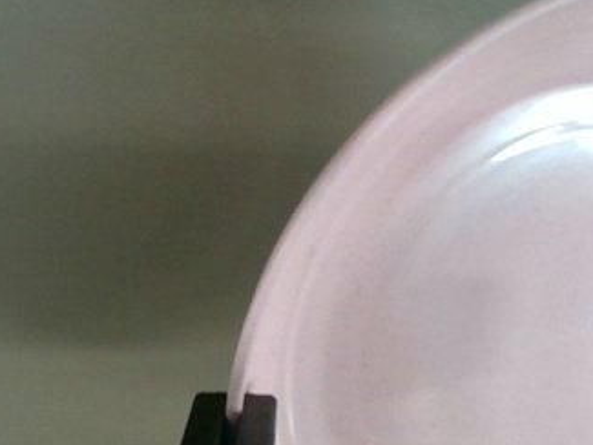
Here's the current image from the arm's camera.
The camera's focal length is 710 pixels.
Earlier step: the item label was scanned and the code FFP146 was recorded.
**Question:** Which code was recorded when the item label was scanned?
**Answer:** FFP146

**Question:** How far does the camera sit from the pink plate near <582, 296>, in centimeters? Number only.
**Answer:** 19

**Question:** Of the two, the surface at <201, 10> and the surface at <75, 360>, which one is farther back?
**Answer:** surface at <75, 360>

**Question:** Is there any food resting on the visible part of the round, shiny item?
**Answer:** No, none is visible.

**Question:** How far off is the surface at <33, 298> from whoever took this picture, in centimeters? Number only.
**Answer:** 33

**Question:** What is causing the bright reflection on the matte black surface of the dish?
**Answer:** The dish is glossy and pale pink, not matte black.

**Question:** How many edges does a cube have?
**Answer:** Twelve edges.

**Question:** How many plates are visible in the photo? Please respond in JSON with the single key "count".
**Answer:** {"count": 1}

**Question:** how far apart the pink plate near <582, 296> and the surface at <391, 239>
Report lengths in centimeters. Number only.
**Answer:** 6

